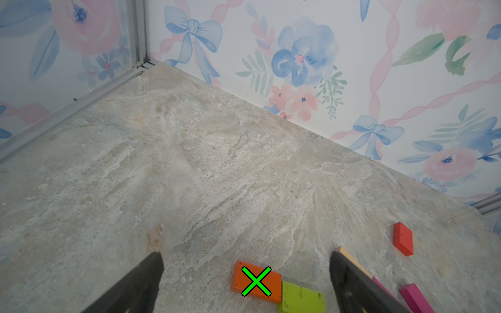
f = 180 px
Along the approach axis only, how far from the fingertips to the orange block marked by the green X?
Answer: 6.4 cm.
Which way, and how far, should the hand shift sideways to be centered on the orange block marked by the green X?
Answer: Right: 1.1 cm.
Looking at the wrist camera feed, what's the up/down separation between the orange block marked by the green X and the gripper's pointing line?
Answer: Down: 13.0 cm.
